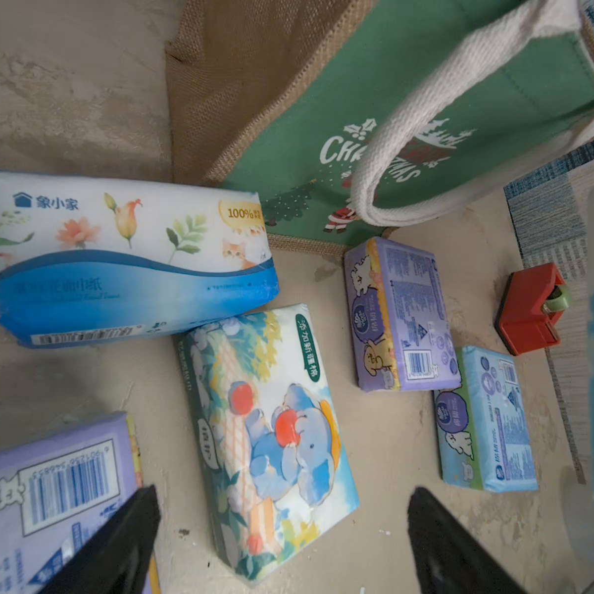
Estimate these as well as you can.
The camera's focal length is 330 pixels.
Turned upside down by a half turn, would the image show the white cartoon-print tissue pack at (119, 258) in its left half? no
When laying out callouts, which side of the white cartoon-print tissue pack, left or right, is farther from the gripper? left
